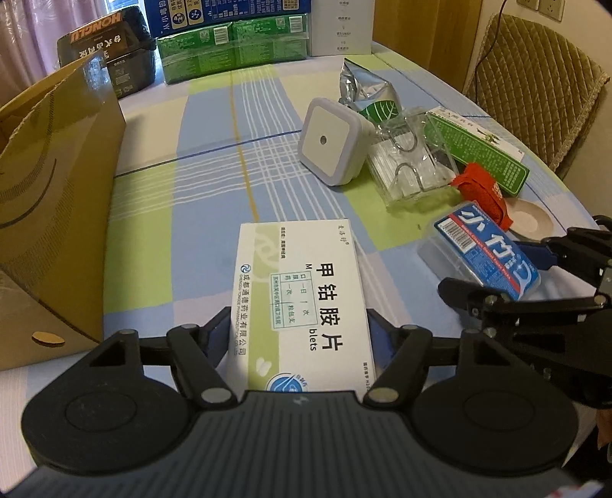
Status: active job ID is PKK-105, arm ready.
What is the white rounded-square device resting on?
The white rounded-square device is resting on the checked tablecloth.
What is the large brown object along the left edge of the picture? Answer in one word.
Box
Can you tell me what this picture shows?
A black gripper is positioned around a white and green box with Chinese writing on a table with a checked cloth, with other boxes and packets around it.
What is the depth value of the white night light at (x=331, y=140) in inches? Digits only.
8.8
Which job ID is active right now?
Job ID PKK-105
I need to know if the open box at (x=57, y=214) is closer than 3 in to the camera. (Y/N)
N
